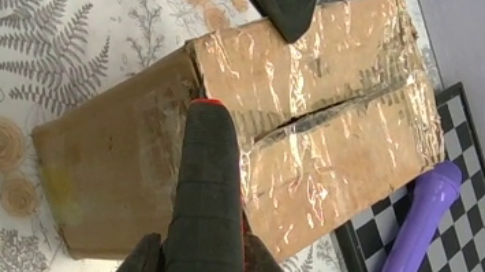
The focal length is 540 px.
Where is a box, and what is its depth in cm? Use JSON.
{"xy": [334, 108], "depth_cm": 27.5}
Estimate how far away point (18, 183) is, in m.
0.388
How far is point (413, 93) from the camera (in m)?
0.309
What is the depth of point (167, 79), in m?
0.248
